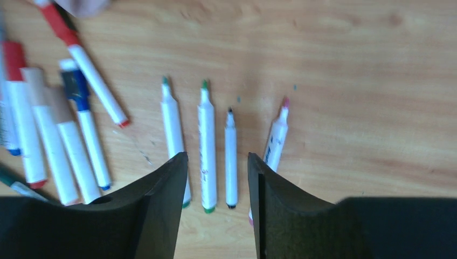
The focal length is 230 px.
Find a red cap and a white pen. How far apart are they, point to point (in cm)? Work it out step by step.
Red cap: pixel (13, 50), depth ~ 18.1 cm
White pen: pixel (230, 129), depth ~ 18.6 cm
Difference across the image ~ 18.2 cm
Depth difference = 18.6 - 18.1 = 0.5 cm
Straight-line distance = sqrt(difference across the image**2 + depth difference**2) = sqrt(18.2**2 + 0.5**2) = 18.2 cm
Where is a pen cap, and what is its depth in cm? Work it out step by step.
Location: (32, 73)
Edge pixels: (31, 67), (38, 105)
Span in the image = sqrt((38 - 31)**2 + (105 - 67)**2) = 39 px
True span ~ 3.0 cm
Depth = focal length * true span / span in the image = 230 * 3.0 / 39 = 17.7 cm
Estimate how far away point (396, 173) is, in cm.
19.5
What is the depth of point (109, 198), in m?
0.08
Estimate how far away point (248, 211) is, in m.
0.20
